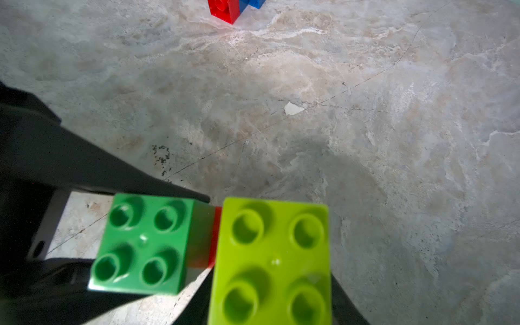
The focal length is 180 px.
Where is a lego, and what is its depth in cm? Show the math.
Location: (271, 279)
Opposite edges: (215, 261), (329, 261)
Size in pixels = 329 - 215 = 114 px
Physical size: about 3.1 cm
Distance = focal length * physical size / size in pixels = 180 * 3.1 / 114 = 4.9 cm
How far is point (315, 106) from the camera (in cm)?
20.0
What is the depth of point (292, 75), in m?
0.211
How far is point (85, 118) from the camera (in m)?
0.188
